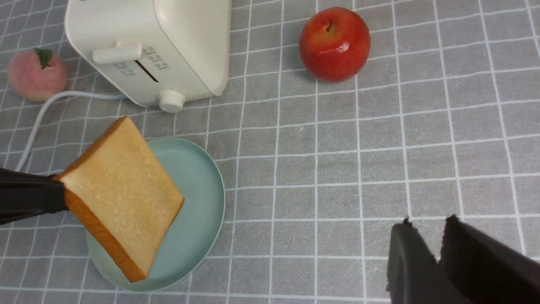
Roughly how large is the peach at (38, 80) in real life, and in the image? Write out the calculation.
True span ~ 7.5 cm
Endpoints: (32, 49), (43, 101)
Span in the image = sqrt((43 - 32)**2 + (101 - 49)**2) = 53 px
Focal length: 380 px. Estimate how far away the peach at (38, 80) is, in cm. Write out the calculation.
Depth = focal length * true span / span in the image = 380 * 7.5 / 53 = 53.8 cm
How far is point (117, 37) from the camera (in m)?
0.381
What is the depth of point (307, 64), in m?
0.436
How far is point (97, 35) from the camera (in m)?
0.381
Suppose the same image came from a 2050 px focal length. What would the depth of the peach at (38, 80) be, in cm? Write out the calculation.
Depth = focal length * true span / span in the image = 2050 * 7.5 / 53 = 290.1 cm
